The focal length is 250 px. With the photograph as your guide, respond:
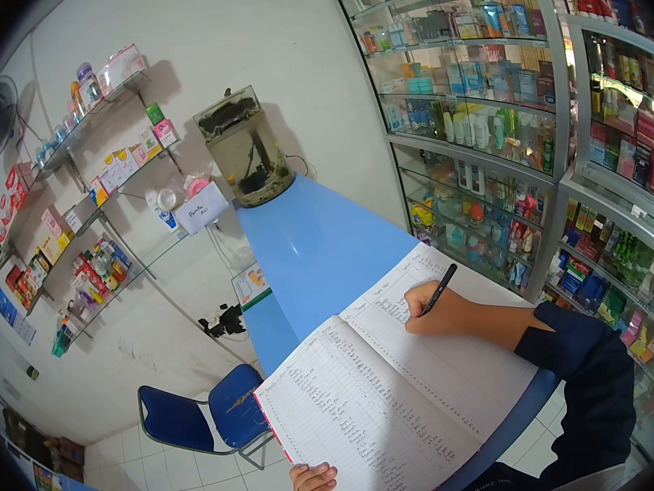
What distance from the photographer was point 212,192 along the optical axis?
81.3cm

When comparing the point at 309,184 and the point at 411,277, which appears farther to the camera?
the point at 309,184

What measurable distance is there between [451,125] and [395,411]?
109.8 centimetres

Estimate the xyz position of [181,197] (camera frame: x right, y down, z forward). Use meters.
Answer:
(-0.571, -0.187, 0.852)

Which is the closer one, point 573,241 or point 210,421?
point 573,241

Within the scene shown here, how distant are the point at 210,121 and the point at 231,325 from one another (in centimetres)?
118.8

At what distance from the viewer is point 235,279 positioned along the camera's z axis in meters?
1.176

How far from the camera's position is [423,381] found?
0.902 ft

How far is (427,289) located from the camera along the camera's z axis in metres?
0.311

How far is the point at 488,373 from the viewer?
243 mm

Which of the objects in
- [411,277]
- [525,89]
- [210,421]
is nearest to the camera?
[411,277]

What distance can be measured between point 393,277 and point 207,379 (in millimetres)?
1819

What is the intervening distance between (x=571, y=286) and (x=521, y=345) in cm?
83.9

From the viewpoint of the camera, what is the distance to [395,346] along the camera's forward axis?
33.1 cm

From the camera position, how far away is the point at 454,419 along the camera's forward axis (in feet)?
0.716

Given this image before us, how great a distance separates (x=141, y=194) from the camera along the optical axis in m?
0.868

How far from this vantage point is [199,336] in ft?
4.473

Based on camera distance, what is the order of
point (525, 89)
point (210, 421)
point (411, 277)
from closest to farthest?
point (411, 277) → point (525, 89) → point (210, 421)

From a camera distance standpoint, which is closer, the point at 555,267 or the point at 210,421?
the point at 555,267

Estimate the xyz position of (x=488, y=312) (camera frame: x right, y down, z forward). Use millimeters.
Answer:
(197, 82, 254)

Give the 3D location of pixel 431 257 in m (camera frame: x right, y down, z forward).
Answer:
(0.185, 0.022, 0.420)

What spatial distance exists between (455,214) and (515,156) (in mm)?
573

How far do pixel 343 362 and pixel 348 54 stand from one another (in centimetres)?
136.2
